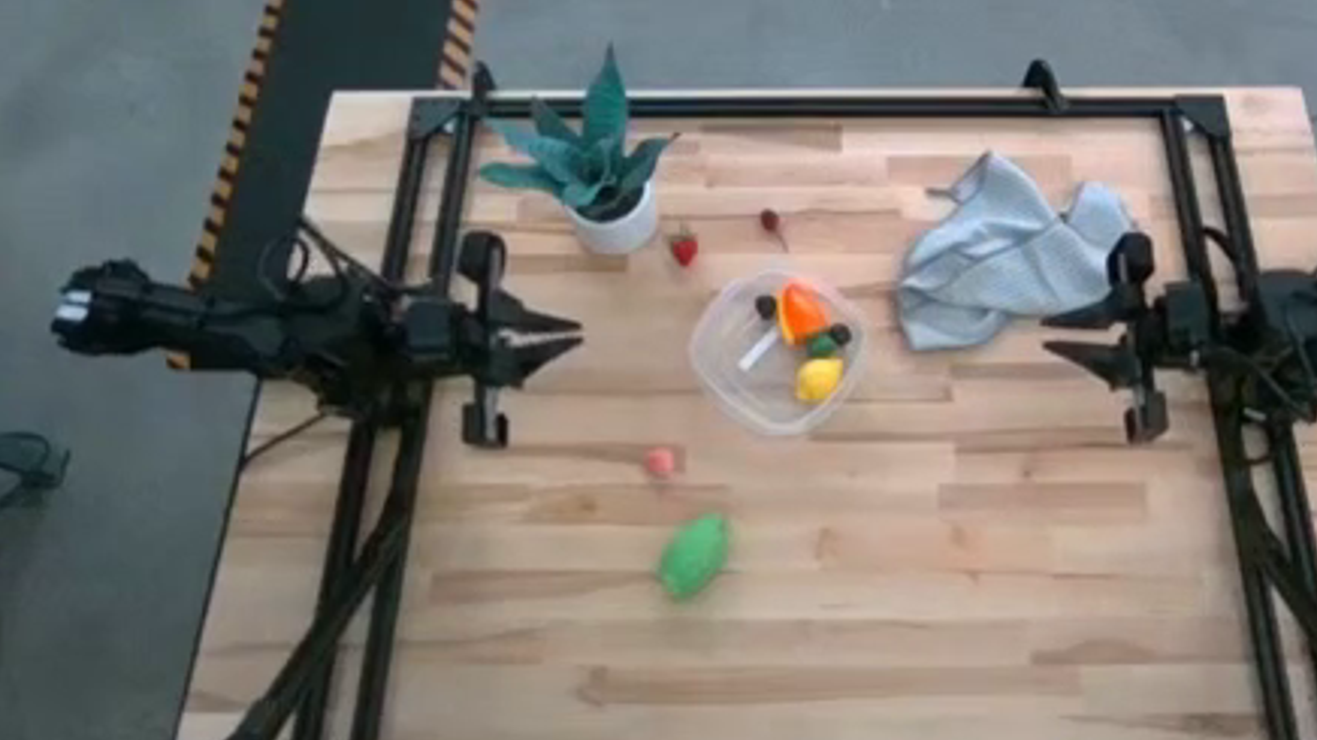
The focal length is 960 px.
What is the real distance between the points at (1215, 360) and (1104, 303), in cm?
10.9
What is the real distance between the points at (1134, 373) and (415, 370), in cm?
61.7
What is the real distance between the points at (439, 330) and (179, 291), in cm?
28.3
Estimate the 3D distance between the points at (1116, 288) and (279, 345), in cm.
74.1
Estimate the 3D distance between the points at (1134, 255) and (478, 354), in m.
0.582
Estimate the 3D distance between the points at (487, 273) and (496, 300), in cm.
4.3
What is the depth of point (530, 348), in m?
0.826
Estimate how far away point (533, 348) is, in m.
0.826
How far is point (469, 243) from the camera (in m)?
0.840
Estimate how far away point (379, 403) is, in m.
0.925
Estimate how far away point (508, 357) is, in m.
0.819
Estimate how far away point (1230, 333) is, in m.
0.838
